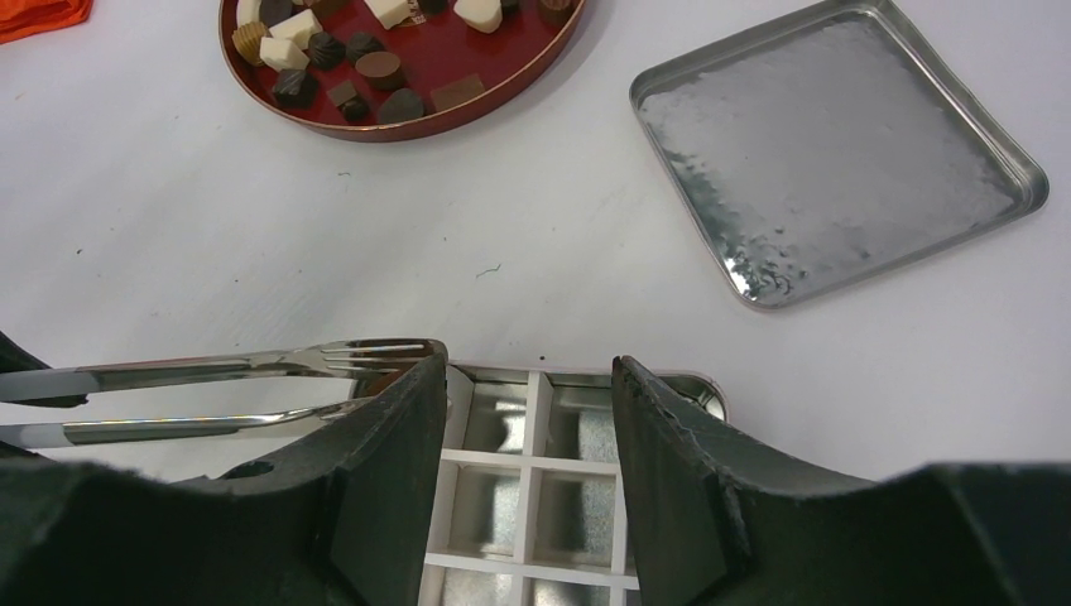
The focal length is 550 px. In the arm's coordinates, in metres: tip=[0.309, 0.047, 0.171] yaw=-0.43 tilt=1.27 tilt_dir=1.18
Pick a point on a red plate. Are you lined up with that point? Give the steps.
Red plate: at (443, 51)
Where the gripper would land, going straight down: (568, 443)
Error right in the image ~ -0.085 m
Error up in the image ~ 0.288 m
Image right, in the arm's axes = (cos(yaw), sin(yaw)) = (cos(-0.43), sin(-0.43)) = (0.909, -0.417)
Image up, in the arm's axes = (-sin(yaw), cos(yaw)) = (0.417, 0.909)
Move = error right * image right + error up * image up = -0.085 * (0.909, -0.417) + 0.288 * (0.417, 0.909) = (0.043, 0.297) m
Target = tip + move = (0.309, 0.047) + (0.043, 0.297) = (0.352, 0.344) m
Length of the move = sqrt(0.043**2 + 0.297**2) = 0.300 m
Lined up (within 0.02 m)? 0.300 >= 0.02, so no
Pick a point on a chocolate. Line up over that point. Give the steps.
Chocolate: at (403, 106)
Where the gripper would land, going straight down: (568, 443)
Error right in the image ~ -0.105 m
Error up in the image ~ 0.224 m
Image right, in the arm's axes = (cos(yaw), sin(yaw)) = (cos(-0.43), sin(-0.43)) = (0.909, -0.417)
Image up, in the arm's axes = (-sin(yaw), cos(yaw)) = (0.417, 0.909)
Move = error right * image right + error up * image up = -0.105 * (0.909, -0.417) + 0.224 * (0.417, 0.909) = (-0.002, 0.247) m
Target = tip + move = (0.309, 0.047) + (-0.002, 0.247) = (0.307, 0.294) m
Length of the move = sqrt((-0.002)**2 + 0.247**2) = 0.247 m
Lined up already (within 0.02 m)? 0.247 >= 0.02, so no
